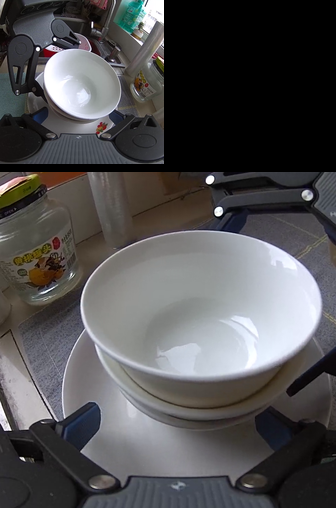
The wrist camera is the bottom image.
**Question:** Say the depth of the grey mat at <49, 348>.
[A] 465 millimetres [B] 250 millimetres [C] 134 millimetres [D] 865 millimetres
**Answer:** B

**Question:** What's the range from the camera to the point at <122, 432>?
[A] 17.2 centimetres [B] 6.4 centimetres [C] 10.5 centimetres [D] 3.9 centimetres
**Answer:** A

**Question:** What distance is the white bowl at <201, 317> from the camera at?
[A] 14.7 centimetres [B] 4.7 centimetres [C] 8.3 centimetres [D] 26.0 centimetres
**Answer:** A

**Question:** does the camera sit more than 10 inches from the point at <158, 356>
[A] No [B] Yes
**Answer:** A

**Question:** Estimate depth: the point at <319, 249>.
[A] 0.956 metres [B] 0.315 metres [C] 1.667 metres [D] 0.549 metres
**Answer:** B

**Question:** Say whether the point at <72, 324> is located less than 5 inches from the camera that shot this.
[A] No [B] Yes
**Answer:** A

